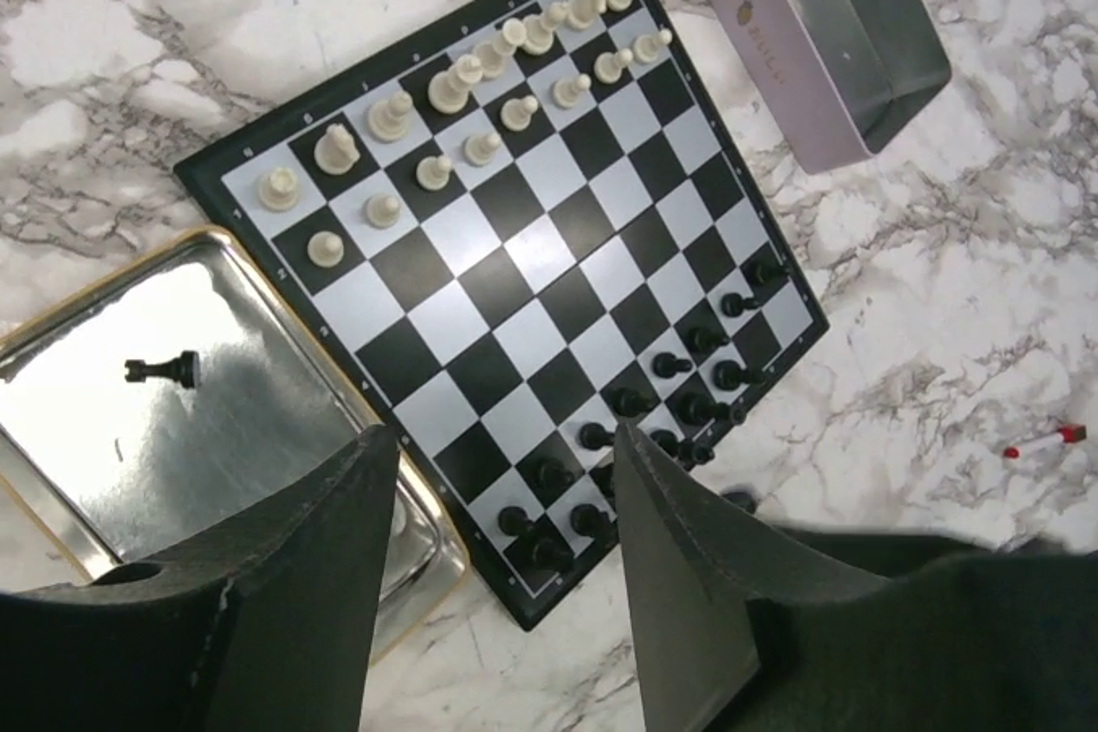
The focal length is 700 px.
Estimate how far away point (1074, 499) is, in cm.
63.3
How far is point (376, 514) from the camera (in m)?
0.128
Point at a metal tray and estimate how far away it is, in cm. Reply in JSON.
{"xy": [128, 463], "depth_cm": 30.0}
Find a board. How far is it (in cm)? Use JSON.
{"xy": [494, 310], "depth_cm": 36.1}
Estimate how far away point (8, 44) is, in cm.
28.5
